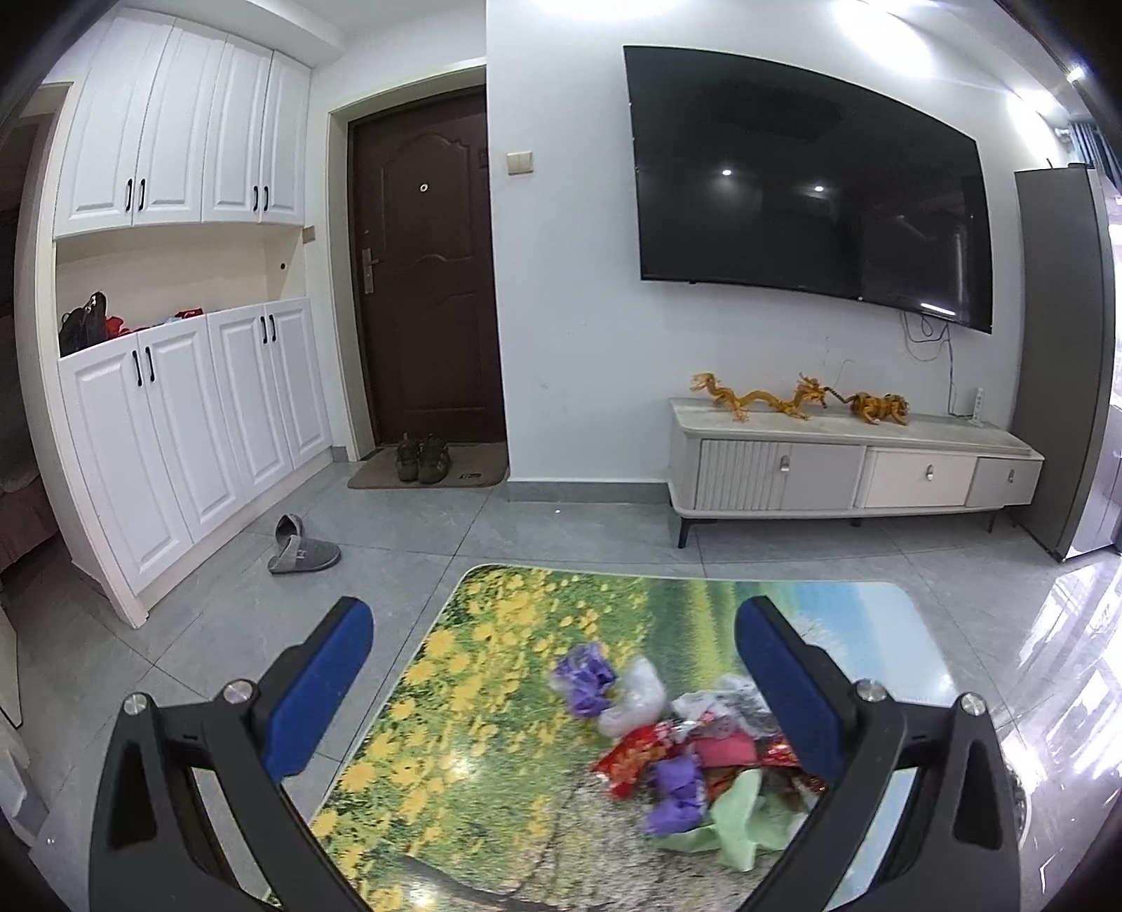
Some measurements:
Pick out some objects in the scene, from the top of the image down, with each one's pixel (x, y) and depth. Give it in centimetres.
1. golden dragon figurine: [808, 389]; 123.0 cm
2. golden dragon figurine: [872, 408]; 118.0 cm
3. dark shoe: [408, 454]; 192.2 cm
4. dark shoe: [435, 459]; 190.3 cm
5. white tv cabinet: [831, 463]; 114.4 cm
6. brown doormat: [485, 464]; 201.3 cm
7. gray slipper: [288, 525]; 141.5 cm
8. gray slipper: [299, 553]; 125.3 cm
9. purple plastic wrapper: [583, 675]; 33.3 cm
10. white plastic bag: [642, 700]; 30.7 cm
11. red snack wrapper: [776, 751]; 23.8 cm
12. red snack wrapper: [622, 767]; 25.7 cm
13. purple plastic wrapper: [680, 779]; 23.3 cm

